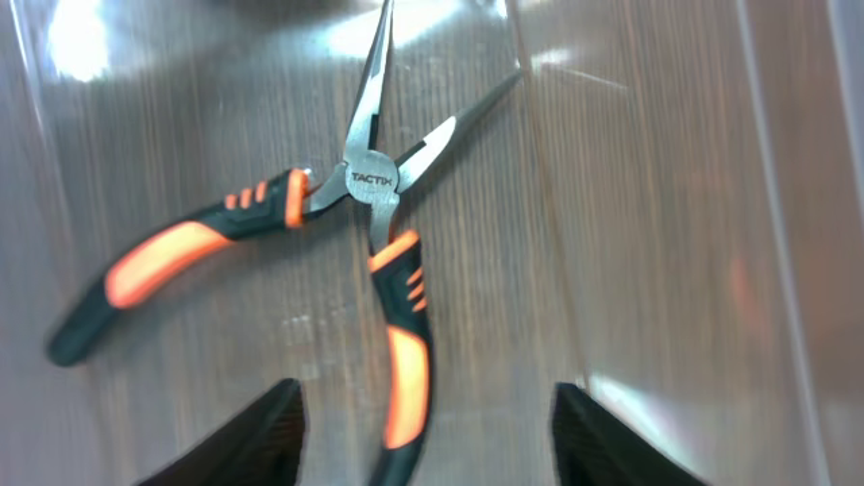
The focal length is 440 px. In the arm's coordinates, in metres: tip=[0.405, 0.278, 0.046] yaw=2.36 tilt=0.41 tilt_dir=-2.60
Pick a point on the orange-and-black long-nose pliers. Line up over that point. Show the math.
Orange-and-black long-nose pliers: at (274, 207)
Where the gripper would land: (414, 352)
Gap right in the picture ≈ -0.041 m
Gap up in the picture ≈ 0.044 m
Picture right, in the arm's axes = (cos(yaw), sin(yaw)) = (cos(2.36), sin(2.36)) = (-0.710, 0.704)
Picture up, in the arm's axes = (-sin(yaw), cos(yaw)) = (-0.704, -0.710)
Move = gap right × picture right + gap up × picture up = -0.041 × (-0.710, 0.704) + 0.044 × (-0.704, -0.710) = (-0.002, -0.060) m
Target = tip + move = (0.405, 0.278) + (-0.002, -0.060) = (0.403, 0.218) m
Length of the move = √((-0.002)² + (-0.060)²) = 0.060 m
Lined up before moving (within 0.02 m)? 0.060 ≥ 0.02, so no
